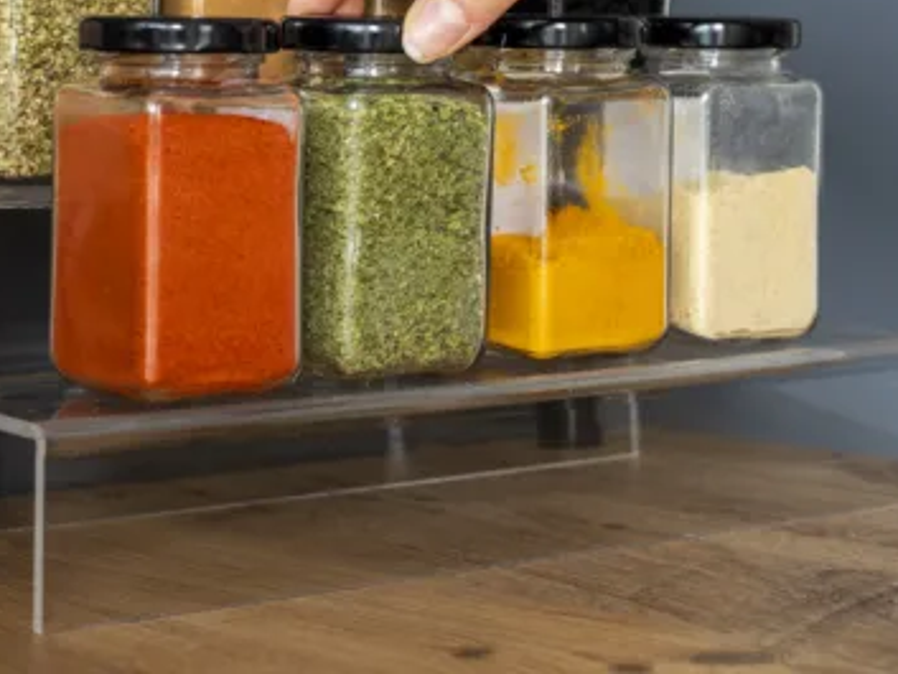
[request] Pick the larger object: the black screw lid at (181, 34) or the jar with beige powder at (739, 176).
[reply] It'd be the jar with beige powder.
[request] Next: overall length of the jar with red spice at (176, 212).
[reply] It's about 3.5 inches long.
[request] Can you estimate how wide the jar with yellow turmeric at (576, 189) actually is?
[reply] The jar with yellow turmeric at (576, 189): about 1.8 inches.
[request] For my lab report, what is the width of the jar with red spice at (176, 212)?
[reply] 2.3 inches, roughly.
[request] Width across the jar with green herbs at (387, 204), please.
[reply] Somewhere near 1.8 inches.
